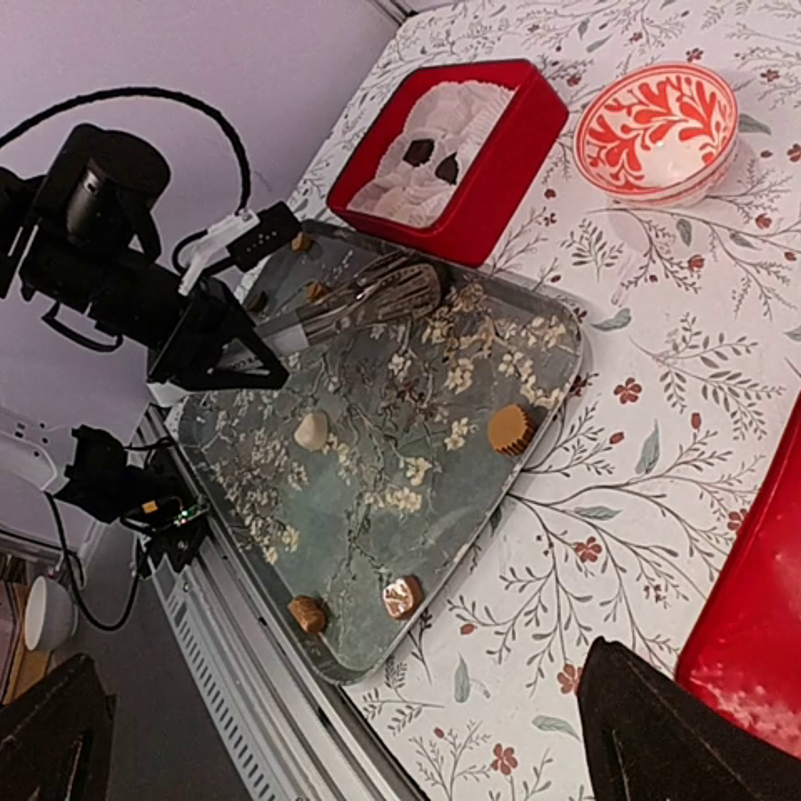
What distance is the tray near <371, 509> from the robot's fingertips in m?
0.327 meters in a straight line.
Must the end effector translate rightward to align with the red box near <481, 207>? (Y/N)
Y
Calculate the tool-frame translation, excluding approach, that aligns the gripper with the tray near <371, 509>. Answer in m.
It's 0.024 meters right and 0.165 meters down in the gripper's frame.
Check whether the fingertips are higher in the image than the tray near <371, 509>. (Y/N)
N.
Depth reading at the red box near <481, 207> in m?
Roughly 0.408 meters from the viewpoint.
